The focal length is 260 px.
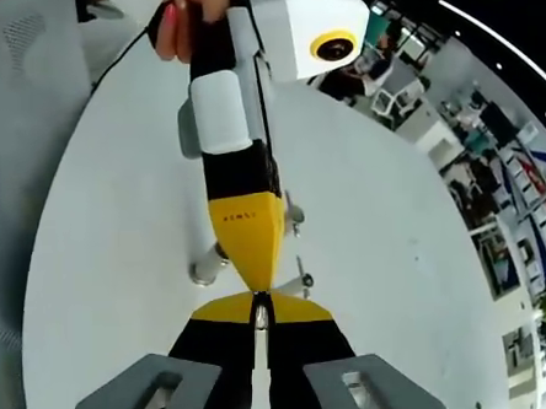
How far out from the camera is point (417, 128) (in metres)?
3.006

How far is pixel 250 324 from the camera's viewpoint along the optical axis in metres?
0.084

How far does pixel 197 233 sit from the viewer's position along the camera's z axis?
252 millimetres

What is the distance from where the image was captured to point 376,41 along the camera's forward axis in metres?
1.507

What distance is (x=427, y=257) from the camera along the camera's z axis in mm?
499

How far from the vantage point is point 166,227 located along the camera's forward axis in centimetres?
23.6

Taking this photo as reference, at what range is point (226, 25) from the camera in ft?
0.300

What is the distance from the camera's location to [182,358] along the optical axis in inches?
2.43

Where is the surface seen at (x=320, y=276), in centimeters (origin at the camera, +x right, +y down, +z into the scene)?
(5.9, 8.9, 30.8)

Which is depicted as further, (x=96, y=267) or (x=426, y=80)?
(x=426, y=80)

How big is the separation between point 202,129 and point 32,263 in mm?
195

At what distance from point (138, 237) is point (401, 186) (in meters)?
0.605

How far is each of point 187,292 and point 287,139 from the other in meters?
0.307

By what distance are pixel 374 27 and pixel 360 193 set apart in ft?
5.417

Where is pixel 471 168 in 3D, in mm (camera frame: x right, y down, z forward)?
(3195, -461, 3258)

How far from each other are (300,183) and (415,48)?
18.729 feet

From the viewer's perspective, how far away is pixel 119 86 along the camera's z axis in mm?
293

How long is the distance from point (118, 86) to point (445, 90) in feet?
18.579

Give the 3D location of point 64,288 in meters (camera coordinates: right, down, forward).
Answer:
(-0.163, 0.073, 0.152)

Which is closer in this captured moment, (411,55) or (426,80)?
(426,80)

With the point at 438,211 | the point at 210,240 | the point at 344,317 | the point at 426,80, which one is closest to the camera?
the point at 210,240

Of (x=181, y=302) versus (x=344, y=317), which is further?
(x=344, y=317)

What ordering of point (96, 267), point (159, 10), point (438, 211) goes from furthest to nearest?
1. point (438, 211)
2. point (96, 267)
3. point (159, 10)
